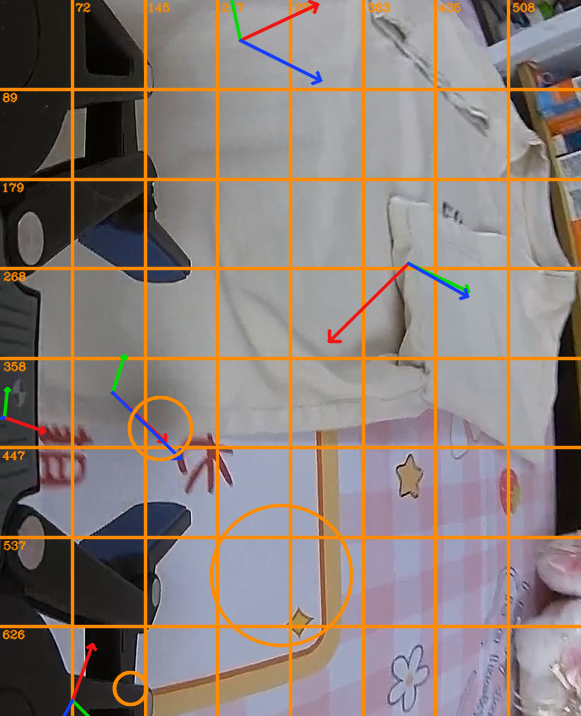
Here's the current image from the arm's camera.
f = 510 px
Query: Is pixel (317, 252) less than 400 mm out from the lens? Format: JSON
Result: {"result": true}
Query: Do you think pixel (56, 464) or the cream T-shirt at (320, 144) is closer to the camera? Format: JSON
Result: {"result": "pixel (56, 464)"}
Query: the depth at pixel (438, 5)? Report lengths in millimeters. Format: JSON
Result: {"result_mm": 458}
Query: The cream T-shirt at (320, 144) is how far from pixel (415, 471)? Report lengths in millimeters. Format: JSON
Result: {"result_mm": 198}
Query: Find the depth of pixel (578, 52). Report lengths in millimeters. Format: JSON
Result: {"result_mm": 523}
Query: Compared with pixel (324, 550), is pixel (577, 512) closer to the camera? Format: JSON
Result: {"result": false}
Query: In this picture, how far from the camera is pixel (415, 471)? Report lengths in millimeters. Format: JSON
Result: {"result_mm": 290}
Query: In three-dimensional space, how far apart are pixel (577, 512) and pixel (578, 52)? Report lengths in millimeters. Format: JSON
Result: {"result_mm": 583}
